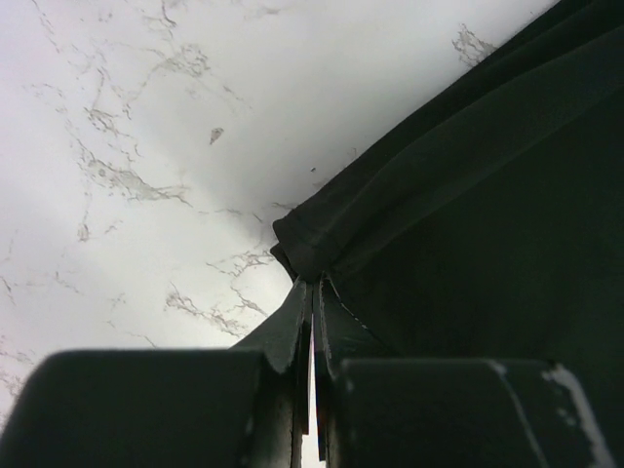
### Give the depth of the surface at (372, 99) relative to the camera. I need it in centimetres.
21.9cm.

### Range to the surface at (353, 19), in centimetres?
21.1cm.

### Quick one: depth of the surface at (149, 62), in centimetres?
22.2cm.

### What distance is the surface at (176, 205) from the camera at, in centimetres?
24.0cm.

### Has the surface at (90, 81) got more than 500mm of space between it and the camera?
No.

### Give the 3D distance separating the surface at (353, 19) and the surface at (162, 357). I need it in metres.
0.223m.

